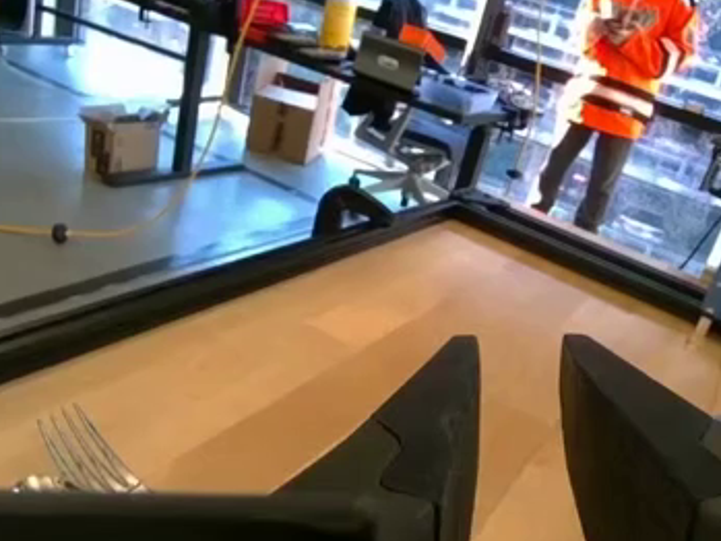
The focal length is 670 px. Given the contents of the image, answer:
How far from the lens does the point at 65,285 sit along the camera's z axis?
207.7 cm

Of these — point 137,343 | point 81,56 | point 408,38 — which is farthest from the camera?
point 81,56

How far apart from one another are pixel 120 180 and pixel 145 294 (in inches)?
100.86

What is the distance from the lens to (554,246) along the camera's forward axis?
0.748 metres

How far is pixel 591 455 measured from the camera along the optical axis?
8.3 cm

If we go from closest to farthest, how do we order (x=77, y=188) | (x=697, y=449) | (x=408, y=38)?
(x=697, y=449) → (x=408, y=38) → (x=77, y=188)

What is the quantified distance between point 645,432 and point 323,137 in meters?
3.505

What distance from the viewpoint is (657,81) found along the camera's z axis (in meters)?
2.919

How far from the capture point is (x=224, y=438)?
37.1 centimetres

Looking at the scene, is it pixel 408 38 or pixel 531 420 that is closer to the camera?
pixel 531 420

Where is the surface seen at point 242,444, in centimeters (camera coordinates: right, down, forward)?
(-6.1, 9.2, 36.9)

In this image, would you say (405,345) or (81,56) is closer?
(405,345)

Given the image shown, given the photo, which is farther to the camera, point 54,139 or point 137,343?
point 54,139

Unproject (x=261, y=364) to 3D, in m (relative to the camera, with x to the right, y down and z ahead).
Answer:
(-0.061, 0.060, 0.441)

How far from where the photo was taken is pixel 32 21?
400.9 centimetres

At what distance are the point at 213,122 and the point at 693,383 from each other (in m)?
3.169

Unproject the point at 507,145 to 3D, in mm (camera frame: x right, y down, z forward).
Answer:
(596, -505, 2639)

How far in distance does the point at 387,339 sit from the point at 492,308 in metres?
0.135

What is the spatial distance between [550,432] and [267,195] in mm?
2744

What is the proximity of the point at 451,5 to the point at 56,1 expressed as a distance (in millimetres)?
2267

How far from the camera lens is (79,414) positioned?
0.366 meters

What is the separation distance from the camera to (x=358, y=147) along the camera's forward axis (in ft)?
11.058

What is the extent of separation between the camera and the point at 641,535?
0.068 m
